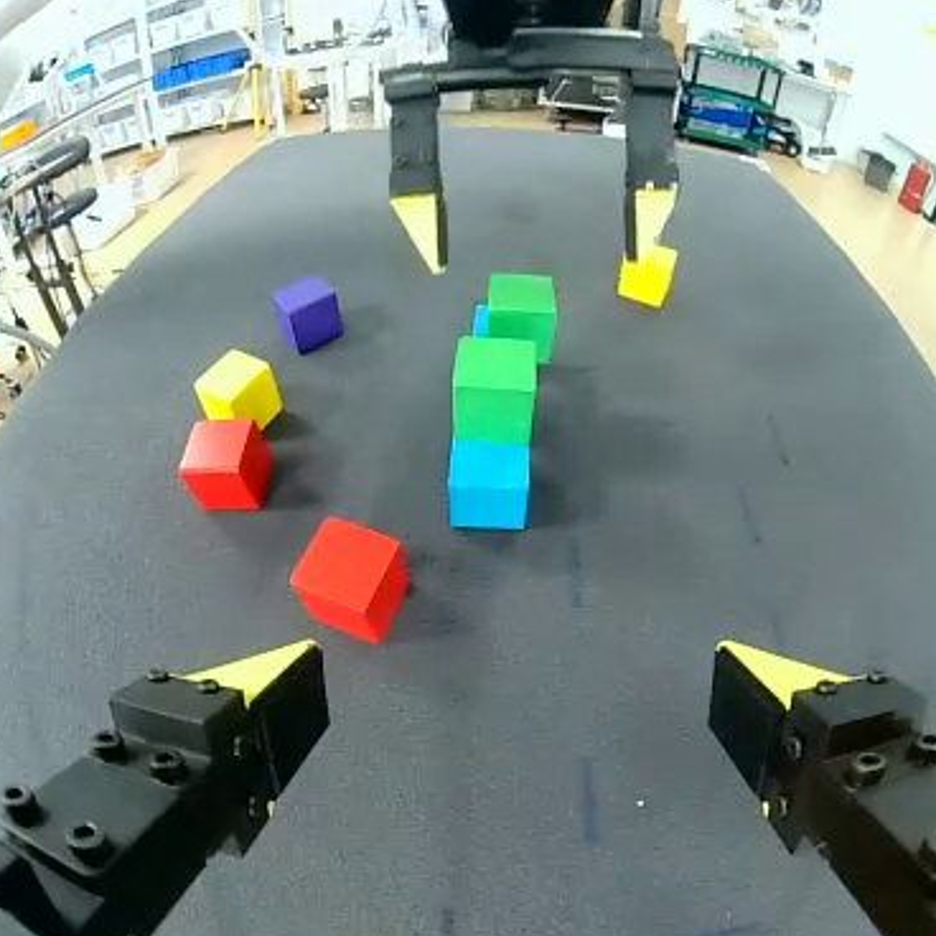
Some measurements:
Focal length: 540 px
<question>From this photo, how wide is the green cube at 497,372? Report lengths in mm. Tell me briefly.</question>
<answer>Something like 29 mm.</answer>
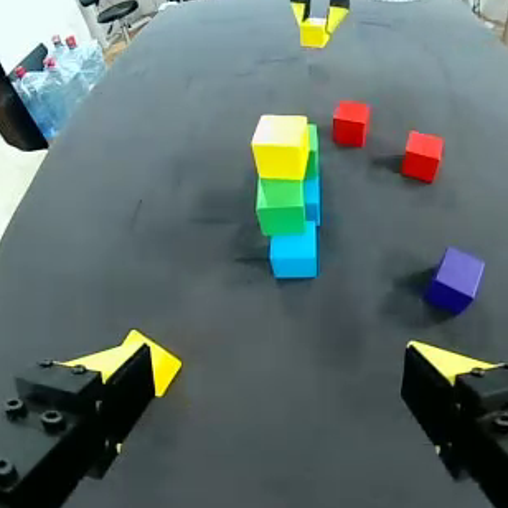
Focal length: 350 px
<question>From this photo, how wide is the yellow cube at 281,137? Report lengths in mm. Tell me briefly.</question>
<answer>Something like 33 mm.</answer>
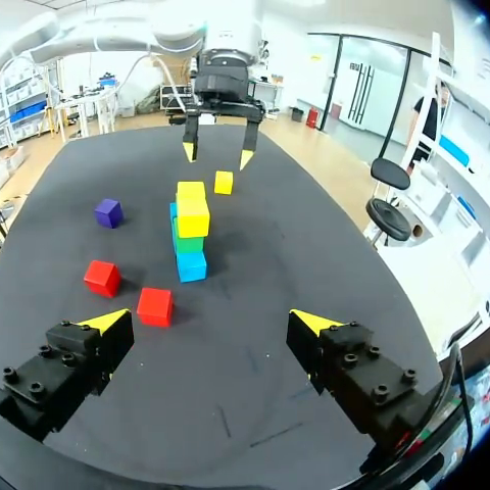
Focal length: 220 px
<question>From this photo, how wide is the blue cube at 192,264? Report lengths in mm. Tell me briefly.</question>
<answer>Something like 33 mm.</answer>
